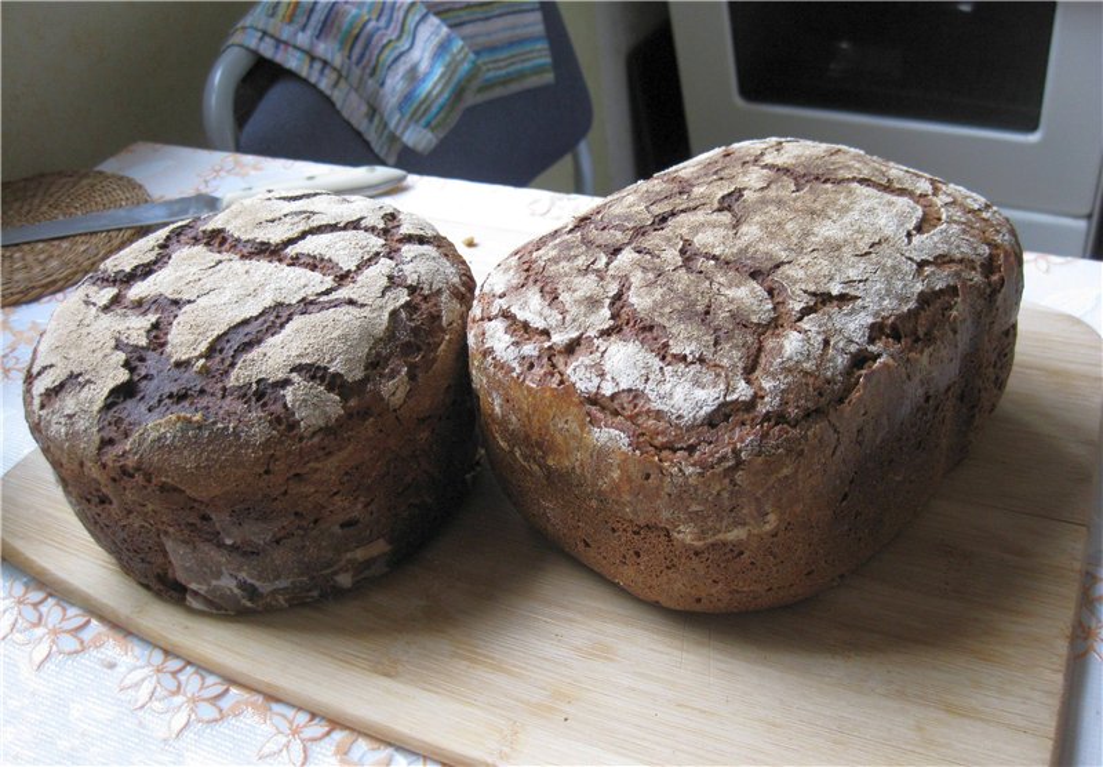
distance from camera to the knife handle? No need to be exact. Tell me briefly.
It's roughly 80 centimetres from the lens.

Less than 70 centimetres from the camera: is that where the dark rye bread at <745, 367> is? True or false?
True.

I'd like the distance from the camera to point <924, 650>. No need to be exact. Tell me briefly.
Somewhere near 56 centimetres.

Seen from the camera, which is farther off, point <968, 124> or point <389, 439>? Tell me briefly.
Point <968, 124> is deeper.

